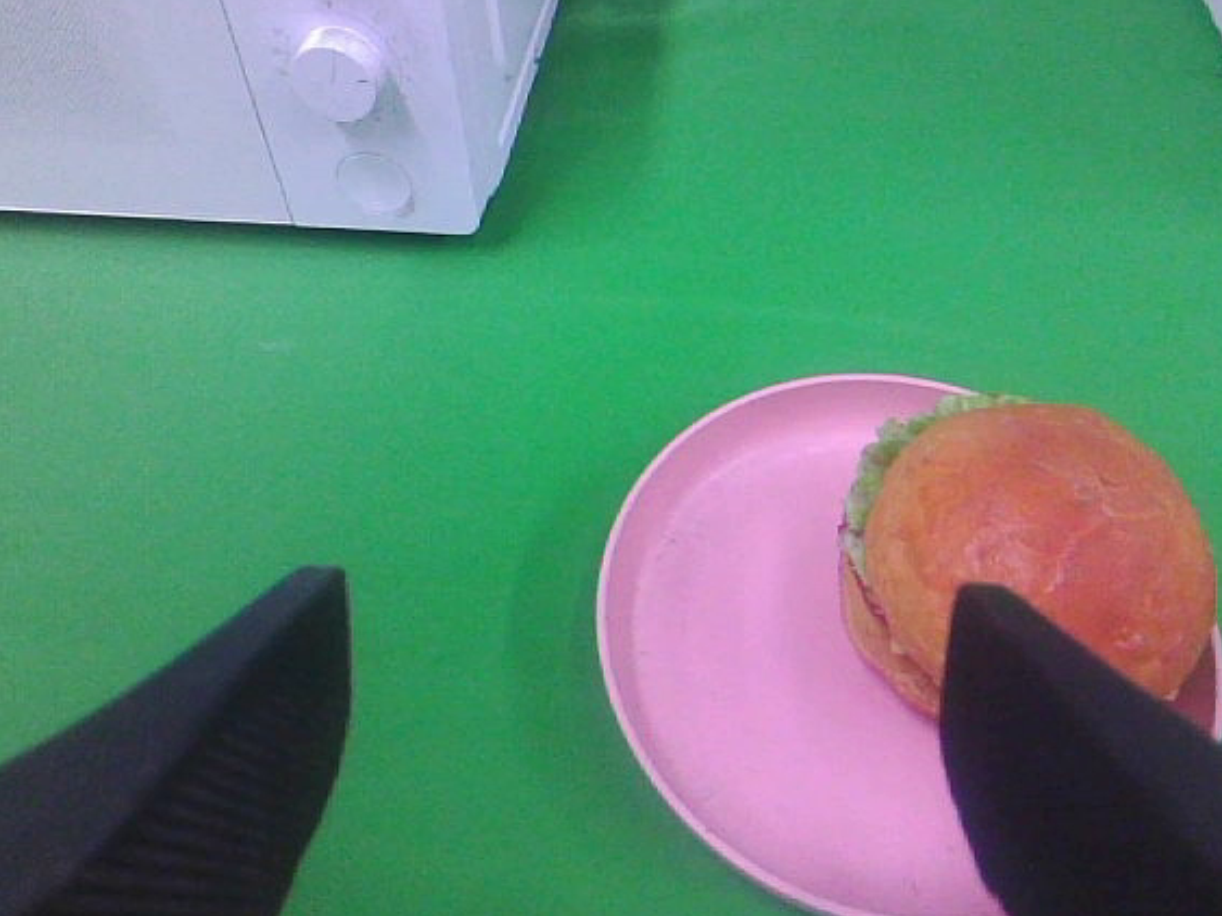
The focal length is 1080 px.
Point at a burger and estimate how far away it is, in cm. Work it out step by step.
Position in the image: (1029, 537)
Edges: (842, 563), (1208, 537)
Apparent size = √((1208 - 842)² + (563 - 537)²) = 367 px
Real size ≈ 10.8 cm
Depth = focal length · real size / apparent size = 1080 · 10.8 / 367 = 31.8 cm
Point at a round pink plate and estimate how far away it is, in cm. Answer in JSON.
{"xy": [723, 626], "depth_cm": 39.1}
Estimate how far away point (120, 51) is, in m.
0.48
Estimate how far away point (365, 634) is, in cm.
39.9
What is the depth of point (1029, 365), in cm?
48.7
